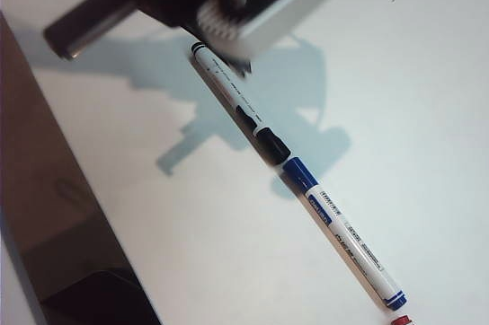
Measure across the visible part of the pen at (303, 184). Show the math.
Real size ~ 29.8 cm
Endpoints: (194, 44), (398, 307)
Apparent size = sqrt((398 - 194)**2 + (307 - 44)**2) = 333 px
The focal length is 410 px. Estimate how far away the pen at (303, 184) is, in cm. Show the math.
Depth = focal length * real size / apparent size = 410 * 29.8 / 333 = 36.7 cm
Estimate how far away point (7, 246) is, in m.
0.33
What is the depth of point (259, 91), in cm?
38.4
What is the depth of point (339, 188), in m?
0.35
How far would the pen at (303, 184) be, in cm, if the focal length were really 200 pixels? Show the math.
Depth = focal length * real size / apparent size = 200 * 29.8 / 333 = 17.9 cm
